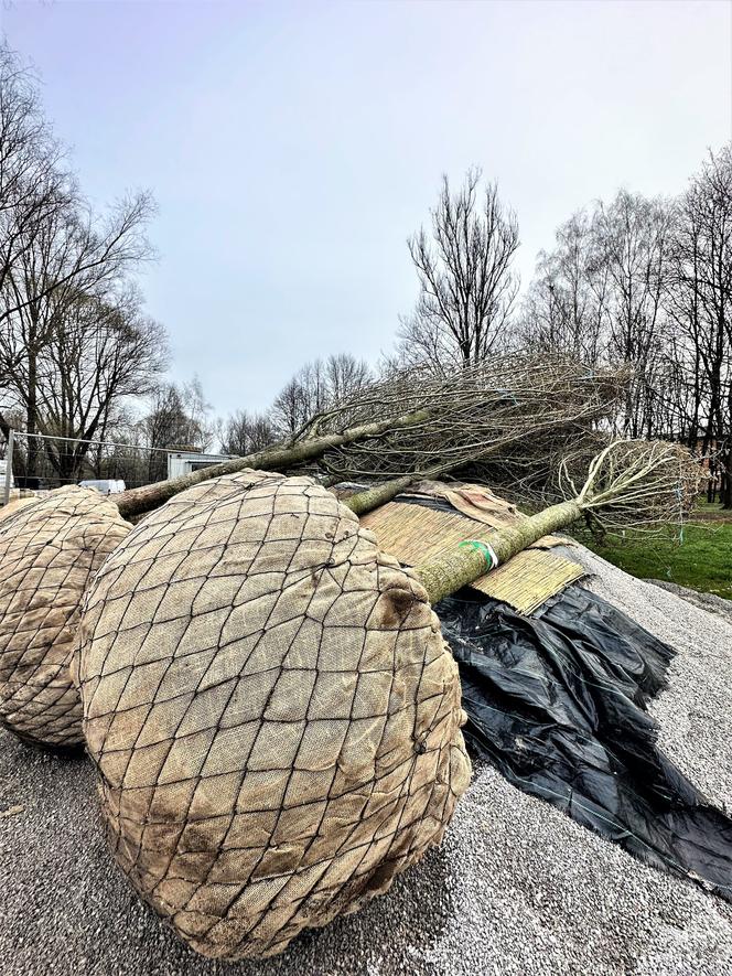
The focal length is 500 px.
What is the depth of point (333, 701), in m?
1.094
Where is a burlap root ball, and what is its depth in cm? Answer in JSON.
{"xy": [267, 714], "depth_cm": 107.0}
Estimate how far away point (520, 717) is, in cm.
191.8
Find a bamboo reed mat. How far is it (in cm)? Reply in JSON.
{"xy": [455, 528], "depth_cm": 288.1}
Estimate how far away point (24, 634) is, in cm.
153.3
